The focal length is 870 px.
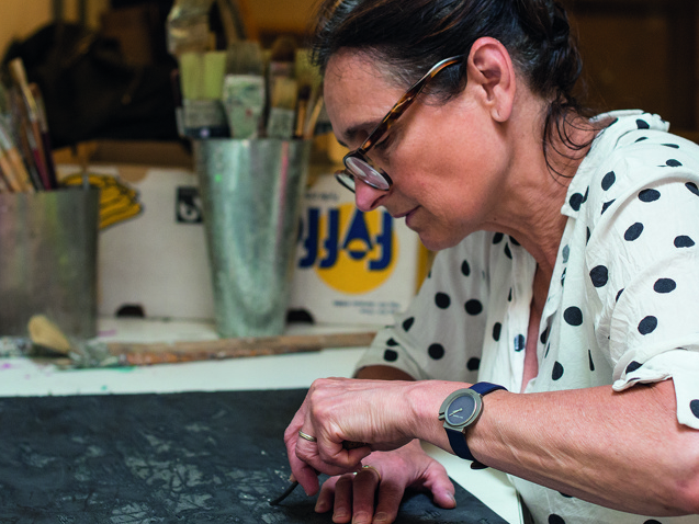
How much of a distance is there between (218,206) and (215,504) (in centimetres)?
70

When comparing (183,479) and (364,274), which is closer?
(183,479)

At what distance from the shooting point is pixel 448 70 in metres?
0.81

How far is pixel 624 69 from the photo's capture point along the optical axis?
11.1ft

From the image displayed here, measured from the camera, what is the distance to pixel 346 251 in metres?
1.56

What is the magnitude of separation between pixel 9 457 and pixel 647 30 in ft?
9.92

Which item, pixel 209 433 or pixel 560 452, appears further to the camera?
pixel 209 433

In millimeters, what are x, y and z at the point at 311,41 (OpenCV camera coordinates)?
(-42, -241, 953)

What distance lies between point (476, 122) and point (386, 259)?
0.74 m

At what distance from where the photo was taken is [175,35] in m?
1.45

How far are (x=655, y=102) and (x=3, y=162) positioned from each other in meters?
2.71

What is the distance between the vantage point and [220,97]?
1.38 m

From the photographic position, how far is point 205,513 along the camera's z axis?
2.48ft

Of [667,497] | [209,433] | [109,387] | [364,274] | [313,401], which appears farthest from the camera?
[364,274]

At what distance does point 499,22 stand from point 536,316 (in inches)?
13.3

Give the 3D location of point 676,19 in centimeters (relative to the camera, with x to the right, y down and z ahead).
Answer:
(121, -90, 328)

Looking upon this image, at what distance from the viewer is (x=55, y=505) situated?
0.77m

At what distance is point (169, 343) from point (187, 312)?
24 centimetres

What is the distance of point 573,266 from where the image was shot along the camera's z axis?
0.82m

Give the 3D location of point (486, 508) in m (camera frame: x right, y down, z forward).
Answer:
(0.12, 0.22, 0.79)

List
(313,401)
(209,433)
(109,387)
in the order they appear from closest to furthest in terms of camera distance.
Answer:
(313,401)
(209,433)
(109,387)

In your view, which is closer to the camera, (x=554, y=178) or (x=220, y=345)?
(x=554, y=178)

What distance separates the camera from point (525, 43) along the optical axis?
85 centimetres
